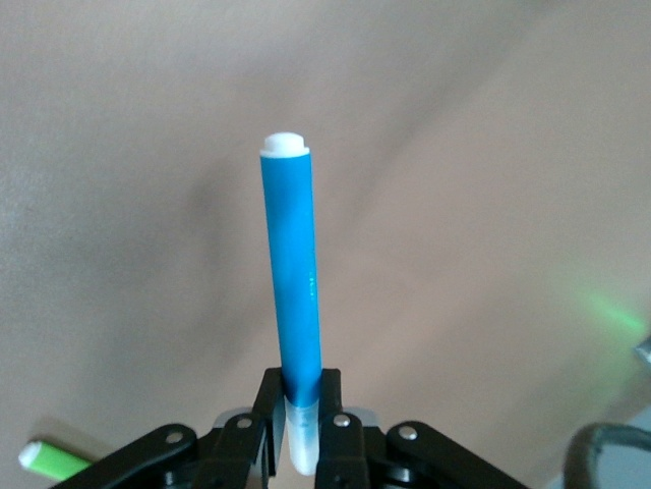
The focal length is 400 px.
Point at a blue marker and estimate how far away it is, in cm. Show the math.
Pixel: (290, 281)
Edges: (276, 304), (317, 302)
Apparent size = √((317 − 276)² + (304 − 302)²) = 41 px
True size ≈ 1.4 cm
Depth = focal length × true size ÷ apparent size = 400 × 1.4 ÷ 41 = 13.7 cm
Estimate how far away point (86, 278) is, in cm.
22.8
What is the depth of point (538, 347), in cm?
41.6
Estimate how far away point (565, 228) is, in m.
0.335
